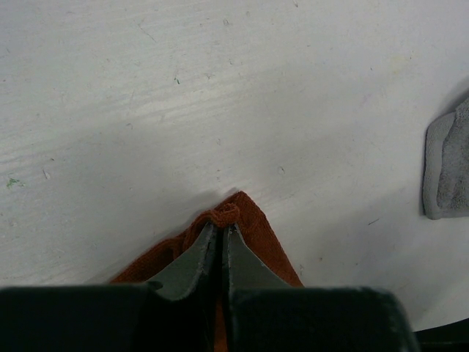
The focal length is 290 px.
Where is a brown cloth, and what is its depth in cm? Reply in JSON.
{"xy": [238, 208], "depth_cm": 15.6}
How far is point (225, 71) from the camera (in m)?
0.15
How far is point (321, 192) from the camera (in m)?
0.18
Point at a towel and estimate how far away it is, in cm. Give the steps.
Position in the image: (445, 193)
Opposite edges: (445, 115), (445, 217)
Span in pixels = 217 - 115 = 102 px
Physical span ≈ 7.7 cm
Distance = focal length · physical span / span in pixels = 290 · 7.7 / 102 = 21.9 cm
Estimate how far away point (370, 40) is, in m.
0.18
